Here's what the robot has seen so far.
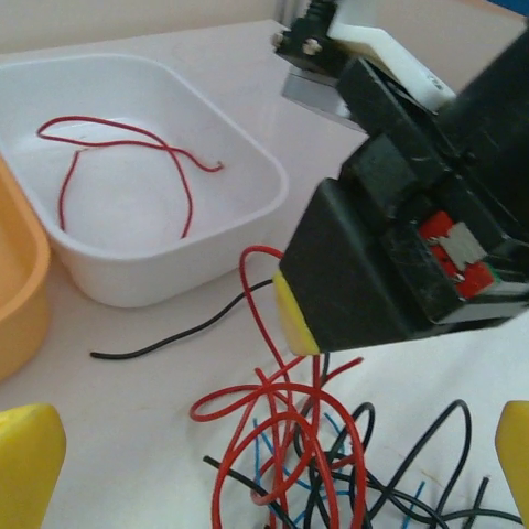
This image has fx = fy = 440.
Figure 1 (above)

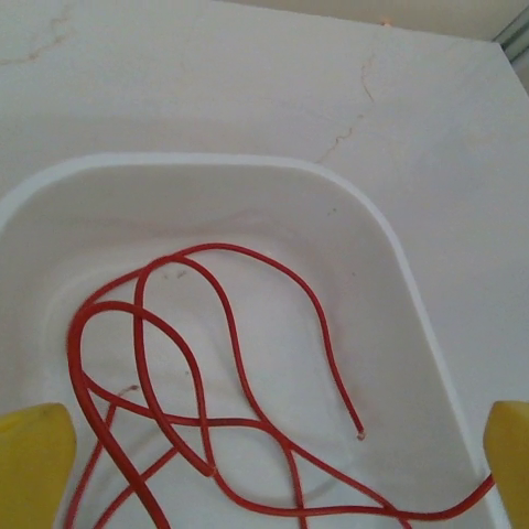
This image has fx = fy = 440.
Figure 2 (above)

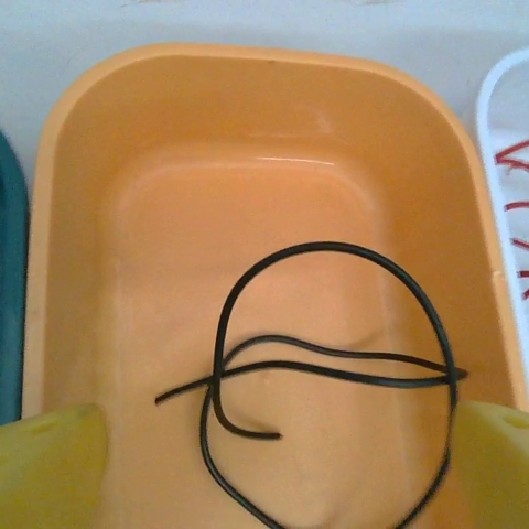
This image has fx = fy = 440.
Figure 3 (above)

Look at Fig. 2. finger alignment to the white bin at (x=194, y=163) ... left 3.1 centimeters and up 3.5 centimeters
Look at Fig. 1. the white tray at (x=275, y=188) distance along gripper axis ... 23.5 centimeters
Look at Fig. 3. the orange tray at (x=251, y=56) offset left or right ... left 1.0 centimeters
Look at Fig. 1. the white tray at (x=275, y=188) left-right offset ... left 0.1 centimeters
